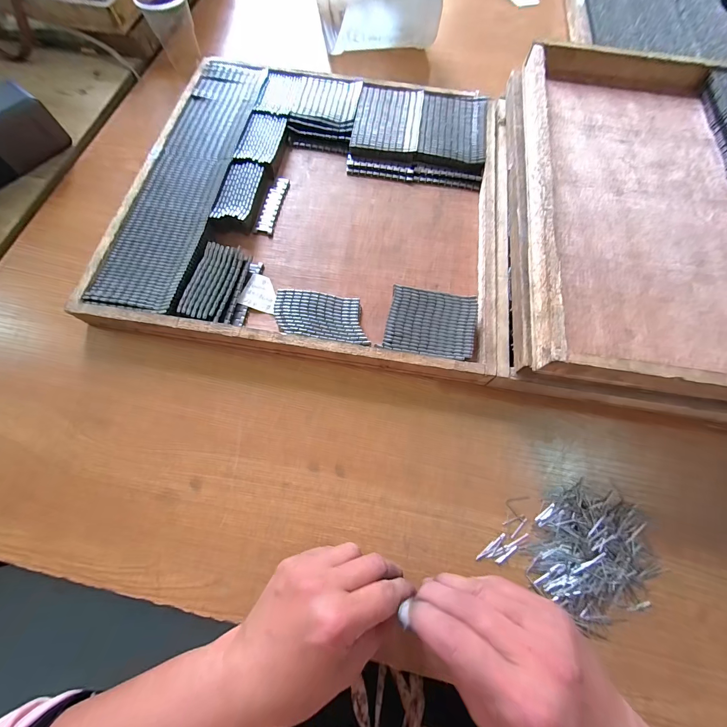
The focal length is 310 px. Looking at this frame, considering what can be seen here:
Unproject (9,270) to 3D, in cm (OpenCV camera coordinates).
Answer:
(-37.6, -9.8, 33.1)

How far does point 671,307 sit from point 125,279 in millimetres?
496

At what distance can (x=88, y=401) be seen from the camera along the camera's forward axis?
287 mm

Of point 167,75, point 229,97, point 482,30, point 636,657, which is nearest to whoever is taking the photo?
point 636,657

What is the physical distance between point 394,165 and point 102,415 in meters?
0.413

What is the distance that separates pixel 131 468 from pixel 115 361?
0.339ft

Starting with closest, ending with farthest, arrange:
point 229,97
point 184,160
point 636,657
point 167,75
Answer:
point 636,657
point 184,160
point 229,97
point 167,75

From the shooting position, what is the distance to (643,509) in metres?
0.265

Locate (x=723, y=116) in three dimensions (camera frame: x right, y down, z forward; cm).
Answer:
(38.7, -26.5, 33.5)

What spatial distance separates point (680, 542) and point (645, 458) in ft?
0.220

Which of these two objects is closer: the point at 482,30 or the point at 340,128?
the point at 340,128

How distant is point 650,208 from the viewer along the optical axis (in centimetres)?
30.2

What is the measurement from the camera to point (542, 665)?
0.486 feet

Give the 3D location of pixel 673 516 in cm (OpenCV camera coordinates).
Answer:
(26.2, 12.9, 26.4)

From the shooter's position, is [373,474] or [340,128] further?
[340,128]

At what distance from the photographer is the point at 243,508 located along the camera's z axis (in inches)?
10.27

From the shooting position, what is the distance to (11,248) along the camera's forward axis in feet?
1.109

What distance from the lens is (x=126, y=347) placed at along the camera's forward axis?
11.87 inches

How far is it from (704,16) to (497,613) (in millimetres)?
913

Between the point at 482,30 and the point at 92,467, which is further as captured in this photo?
the point at 482,30

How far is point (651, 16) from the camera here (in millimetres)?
504

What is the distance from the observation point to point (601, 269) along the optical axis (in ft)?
0.901

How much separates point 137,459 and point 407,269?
31.6 cm
